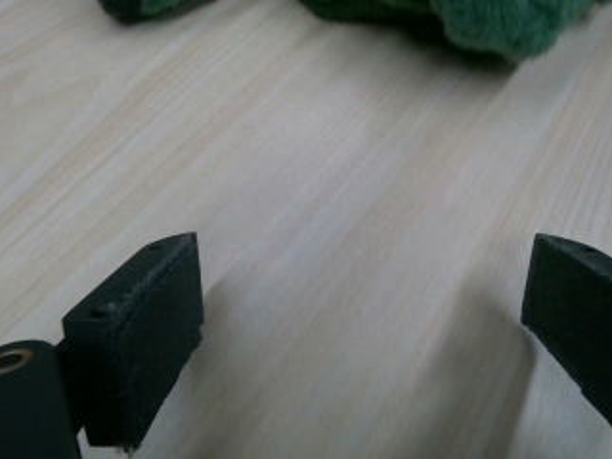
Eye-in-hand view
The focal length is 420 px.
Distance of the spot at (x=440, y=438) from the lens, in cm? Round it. ~9 cm.
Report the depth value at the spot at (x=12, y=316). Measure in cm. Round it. ~11 cm.
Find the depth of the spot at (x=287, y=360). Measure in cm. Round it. ~10 cm.
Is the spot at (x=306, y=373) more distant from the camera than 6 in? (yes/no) No.
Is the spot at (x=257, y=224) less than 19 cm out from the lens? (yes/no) Yes.
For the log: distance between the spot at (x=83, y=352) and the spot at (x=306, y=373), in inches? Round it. ~2 in.
